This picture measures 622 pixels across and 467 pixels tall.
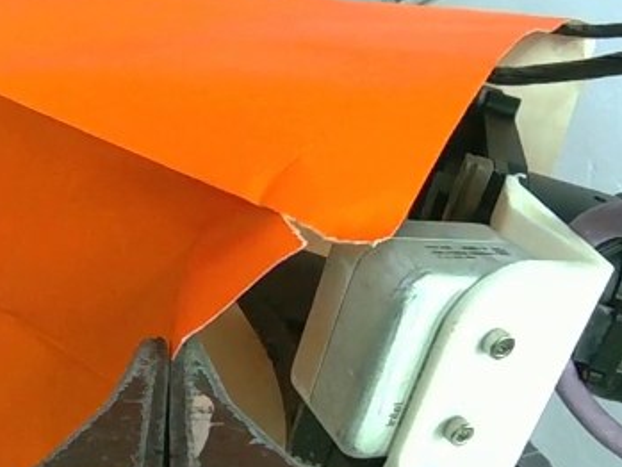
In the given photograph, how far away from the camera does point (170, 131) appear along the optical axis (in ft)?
0.504

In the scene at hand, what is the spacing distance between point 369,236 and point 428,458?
0.148 ft

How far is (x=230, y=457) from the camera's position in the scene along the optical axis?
8.9cm

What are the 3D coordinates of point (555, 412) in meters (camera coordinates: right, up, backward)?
(0.258, -0.194, -0.879)

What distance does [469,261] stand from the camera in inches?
5.69

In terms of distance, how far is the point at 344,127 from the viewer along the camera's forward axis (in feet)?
0.506

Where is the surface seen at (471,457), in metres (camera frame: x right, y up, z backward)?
(0.030, -0.043, -0.153)

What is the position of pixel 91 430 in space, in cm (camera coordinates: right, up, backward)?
(-2.8, -2.5, -9.6)

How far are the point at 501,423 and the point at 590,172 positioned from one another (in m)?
0.797

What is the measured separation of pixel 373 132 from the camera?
153 mm

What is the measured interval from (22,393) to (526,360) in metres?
0.114

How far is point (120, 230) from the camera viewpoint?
0.156 meters

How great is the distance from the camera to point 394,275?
0.141m

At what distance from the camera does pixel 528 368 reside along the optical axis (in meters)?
0.150

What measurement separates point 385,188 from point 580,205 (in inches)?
3.40

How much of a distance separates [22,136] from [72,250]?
27mm

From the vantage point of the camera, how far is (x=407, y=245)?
0.488 feet

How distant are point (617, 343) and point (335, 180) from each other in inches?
4.29
